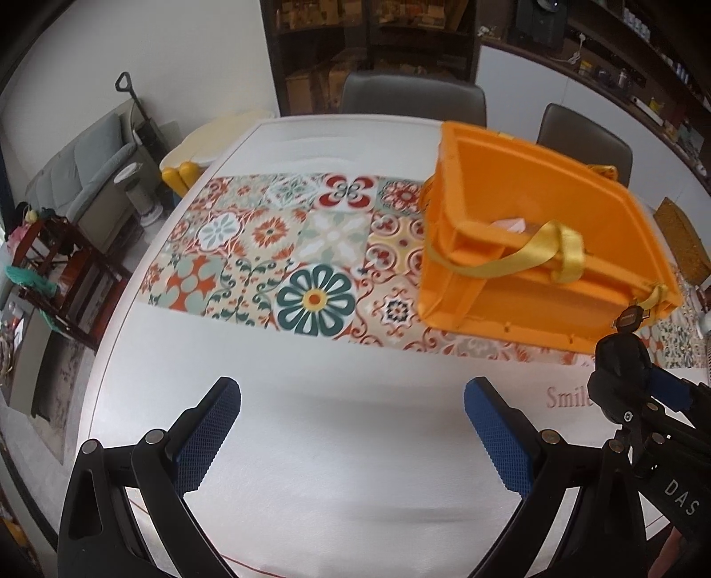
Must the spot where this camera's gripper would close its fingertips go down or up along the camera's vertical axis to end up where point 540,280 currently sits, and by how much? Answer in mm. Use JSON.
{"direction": "up", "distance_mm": 51}

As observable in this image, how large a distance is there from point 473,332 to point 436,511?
0.595 feet

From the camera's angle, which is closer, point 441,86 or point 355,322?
point 355,322

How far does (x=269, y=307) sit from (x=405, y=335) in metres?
0.156

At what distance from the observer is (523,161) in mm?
243

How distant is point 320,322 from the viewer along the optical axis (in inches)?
11.46

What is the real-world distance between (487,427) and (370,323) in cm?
20.5

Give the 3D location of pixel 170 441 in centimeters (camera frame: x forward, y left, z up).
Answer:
(6.3, 5.7, -4.3)

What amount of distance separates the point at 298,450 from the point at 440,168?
11.42 inches

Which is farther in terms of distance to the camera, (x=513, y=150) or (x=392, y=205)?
(x=392, y=205)

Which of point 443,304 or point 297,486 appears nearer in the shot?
point 297,486

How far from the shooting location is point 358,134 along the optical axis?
0.515 m

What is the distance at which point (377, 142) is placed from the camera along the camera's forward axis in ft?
1.610

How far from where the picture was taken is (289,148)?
49.5cm

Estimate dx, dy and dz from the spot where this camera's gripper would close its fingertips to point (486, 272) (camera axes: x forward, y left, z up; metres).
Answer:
(0.044, -0.094, 0.056)

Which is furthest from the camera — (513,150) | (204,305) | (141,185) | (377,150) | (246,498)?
(141,185)

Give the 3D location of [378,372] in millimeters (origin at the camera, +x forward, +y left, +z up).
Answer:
(261, -25, -69)

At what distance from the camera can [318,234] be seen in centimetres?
35.7

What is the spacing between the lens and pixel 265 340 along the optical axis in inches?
11.11

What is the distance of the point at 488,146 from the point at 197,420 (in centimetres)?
34.4

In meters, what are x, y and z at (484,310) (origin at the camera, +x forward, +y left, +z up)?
(0.248, -0.130, -0.007)

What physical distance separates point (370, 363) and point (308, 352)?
0.064 m

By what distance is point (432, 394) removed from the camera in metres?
0.246

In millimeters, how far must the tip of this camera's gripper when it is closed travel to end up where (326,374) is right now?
138

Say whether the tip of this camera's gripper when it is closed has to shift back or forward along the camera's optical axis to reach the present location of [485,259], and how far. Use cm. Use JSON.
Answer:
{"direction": "forward", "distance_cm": 3.9}

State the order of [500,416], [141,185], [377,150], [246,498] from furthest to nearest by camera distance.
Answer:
[141,185] → [377,150] → [246,498] → [500,416]

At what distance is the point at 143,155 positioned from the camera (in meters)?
1.204
